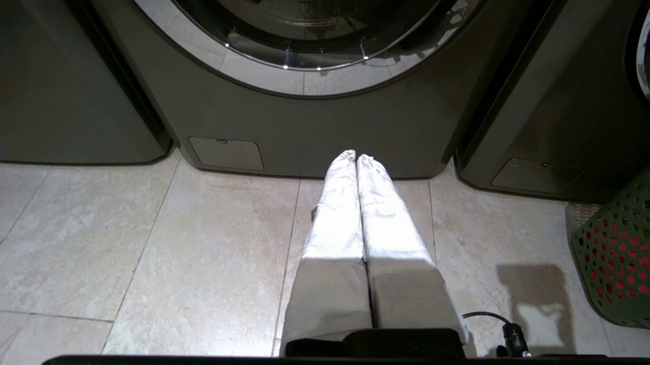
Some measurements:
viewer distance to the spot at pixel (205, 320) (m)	0.69
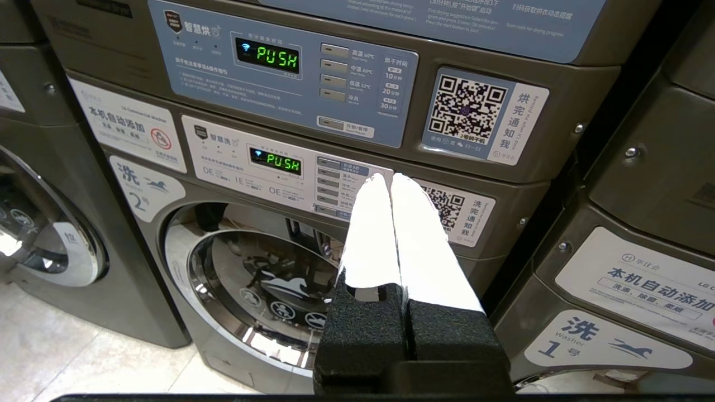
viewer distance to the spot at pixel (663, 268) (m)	0.37
